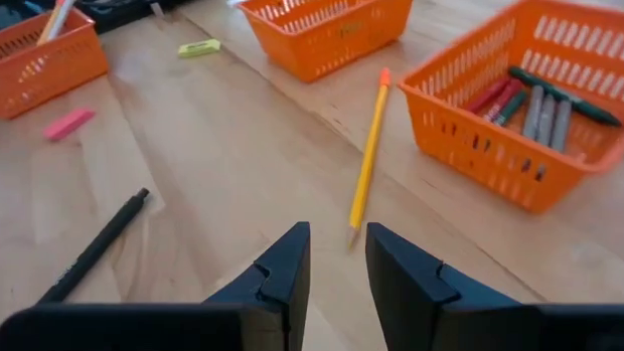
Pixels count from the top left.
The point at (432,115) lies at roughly 19.6 cm from the camera.
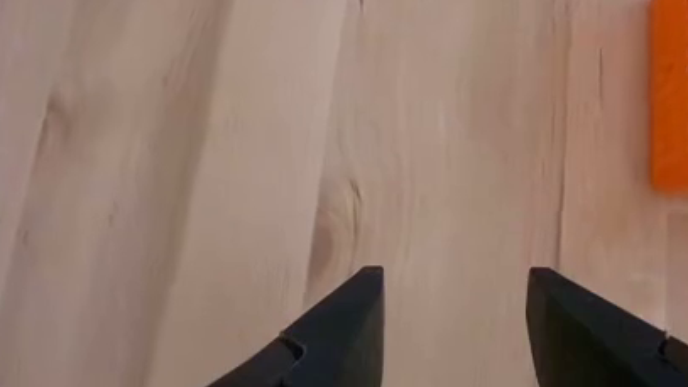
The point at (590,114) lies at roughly 21.1 cm from the camera.
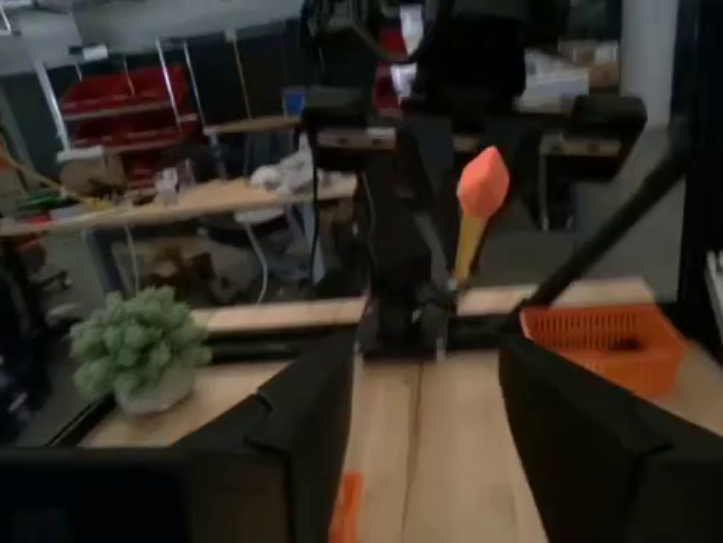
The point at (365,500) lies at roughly 43.0 cm from the camera.
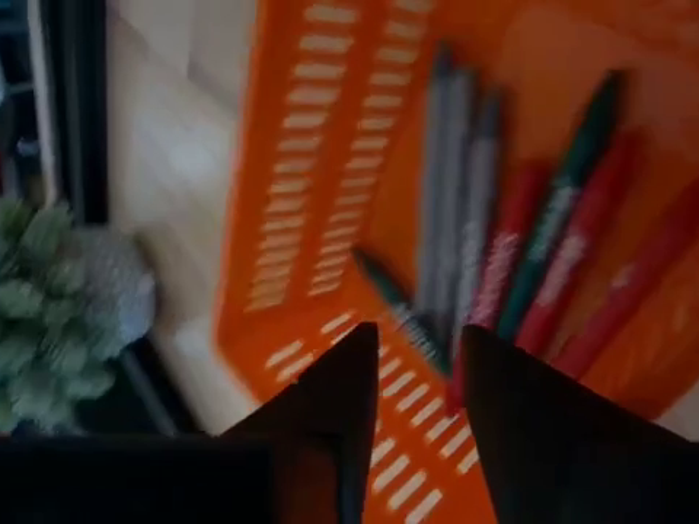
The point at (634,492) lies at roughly 4.4 cm from the camera.
